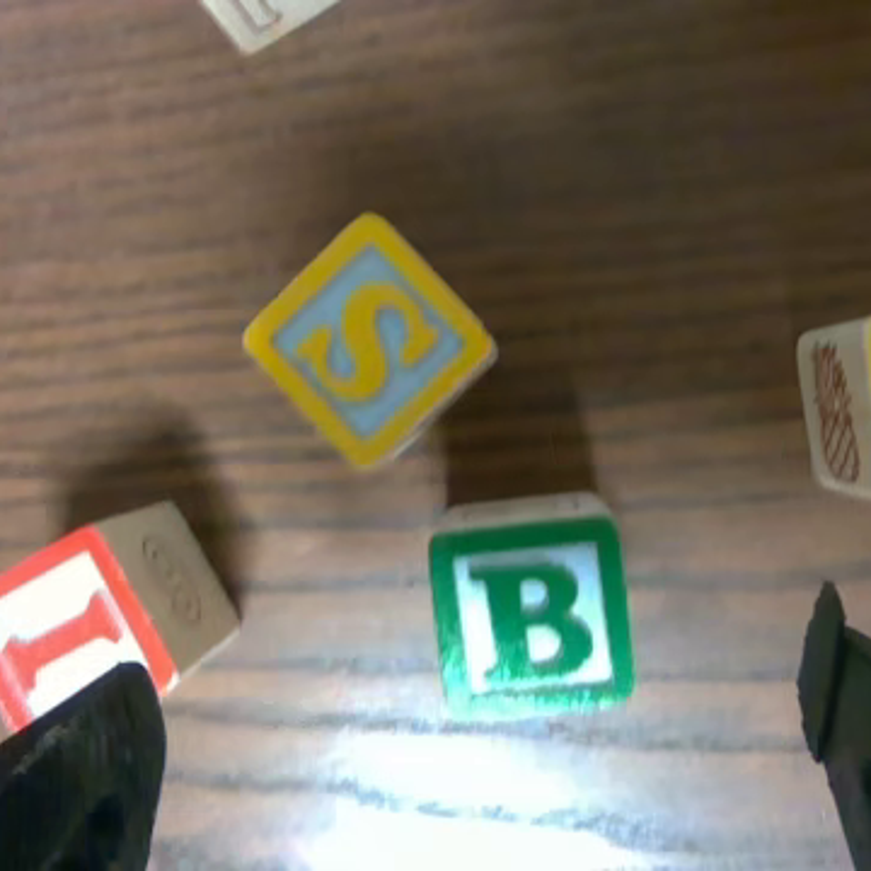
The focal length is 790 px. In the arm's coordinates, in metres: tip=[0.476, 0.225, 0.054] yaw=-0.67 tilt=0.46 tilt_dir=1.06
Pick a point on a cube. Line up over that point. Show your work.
Cube: at (528, 584)
Going straight down, the gripper lands at: (477, 662)
Error right in the image: about 0.008 m
Error up in the image: about 0.013 m
Image right, in the arm's axes = (cos(yaw), sin(yaw)) = (cos(-0.67), sin(-0.67)) = (0.784, -0.621)
Image up, in the arm's axes = (-sin(yaw), cos(yaw)) = (0.621, 0.784)
Move = error right * image right + error up * image up = 0.008 * (0.784, -0.621) + 0.013 * (0.621, 0.784) = (0.014, 0.005) m
New position = tip + move = (0.476, 0.225) + (0.014, 0.005) = (0.490, 0.230) m
Length of the move = sqrt(0.014^2 + 0.005^2) = 0.015 m
Lined up to begin with (within 0.02 m)? 0.015 < 0.02, so yes
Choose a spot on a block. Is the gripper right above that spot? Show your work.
Block: at (366, 339)
Going straight down, the gripper lands at: (477, 662)
Error right in the image: about -0.017 m
Error up in the image: about 0.050 m
Image right, in the arm's axes = (cos(yaw), sin(yaw)) = (cos(-0.67), sin(-0.67)) = (0.784, -0.621)
Image up, in the arm's axes = (-sin(yaw), cos(yaw)) = (0.621, 0.784)
Move = error right * image right + error up * image up = -0.017 * (0.784, -0.621) + 0.050 * (0.621, 0.784) = (0.018, 0.050) m
New position = tip + move = (0.476, 0.225) + (0.018, 0.050) = (0.494, 0.275) m
Length of the move = sqrt(0.018^2 + 0.050^2) = 0.053 m
Lined up (within 0.02 m)? 0.053 >= 0.02, so no
